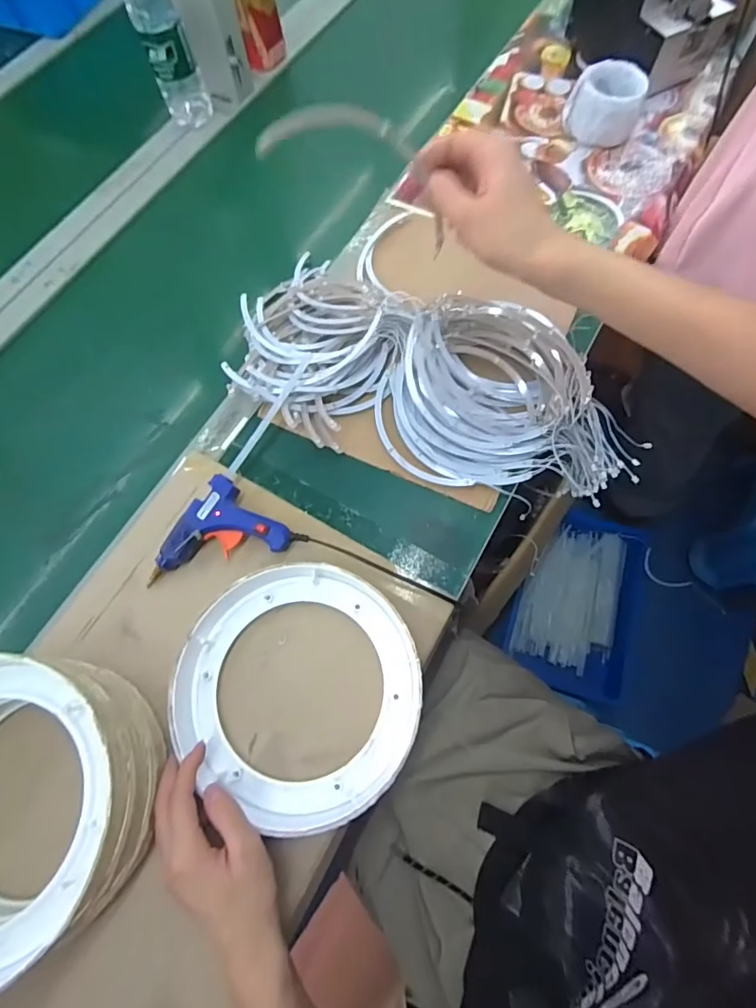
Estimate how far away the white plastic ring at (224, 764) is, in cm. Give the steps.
Edges: (295, 563), (295, 837)
Real span: about 24.5 cm
Span in pixels = 837 - 563 = 274 px
Focal length: about 480 px
Depth = focal length * real span / span in pixels = 480 * 24.5 / 274 = 42.9 cm
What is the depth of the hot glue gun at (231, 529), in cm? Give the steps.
Edges: (234, 482), (148, 585)
Real span: about 13.6 cm
Span in pixels = sqrt((234 - 148)^2 + (585 - 482)^2) = 134 px
Depth = focal length * real span / span in pixels = 480 * 13.6 / 134 = 48.7 cm
